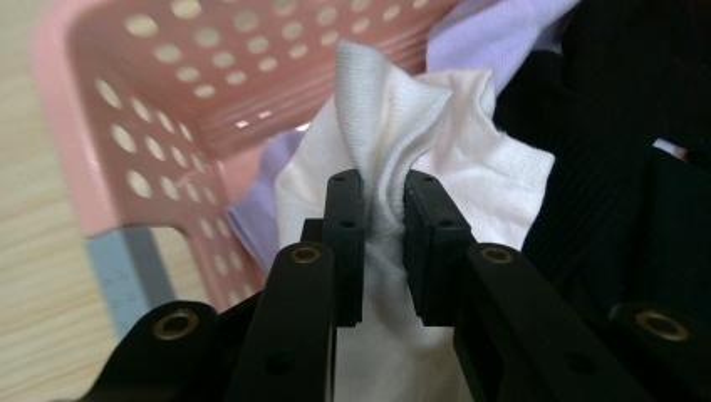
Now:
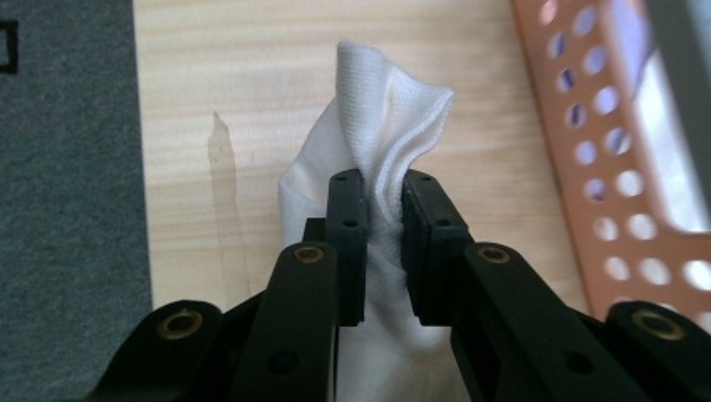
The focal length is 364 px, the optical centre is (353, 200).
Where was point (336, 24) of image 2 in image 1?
[61, 232]
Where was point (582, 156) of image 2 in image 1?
hidden
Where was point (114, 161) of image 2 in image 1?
hidden
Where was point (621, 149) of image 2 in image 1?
hidden
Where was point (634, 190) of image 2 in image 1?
hidden
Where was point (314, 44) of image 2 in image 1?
[45, 257]
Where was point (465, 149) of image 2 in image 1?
hidden
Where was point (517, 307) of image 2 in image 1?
on the gripper
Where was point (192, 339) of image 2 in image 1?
on the gripper
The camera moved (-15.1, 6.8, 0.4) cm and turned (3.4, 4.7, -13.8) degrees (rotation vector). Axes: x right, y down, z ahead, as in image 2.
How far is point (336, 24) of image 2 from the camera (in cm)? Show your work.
Match in image 1: (61, 232)
Lens distortion: small
Corrected for the turn = (61, 232) rotated by (-3.4, -4.7, 13.8) degrees = (6, 177)
Disparity in x = 6 − 336 = -330 px
Pixels from centre = 6 − 353 = -347 px
Depth = (focal length × move right − pixels from centre × move ahead) ÷ disparity = (364 × (-15.1) − (-347) × 0.4) ÷ (-330) = (-5496.4 − (-138.8)) ÷ (-330) = -5357.6 ÷ (-330) = 16.2 cm
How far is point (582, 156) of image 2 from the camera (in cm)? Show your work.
Match in image 1: hidden, so can't triangulate
Depth ≈ 14.3 cm
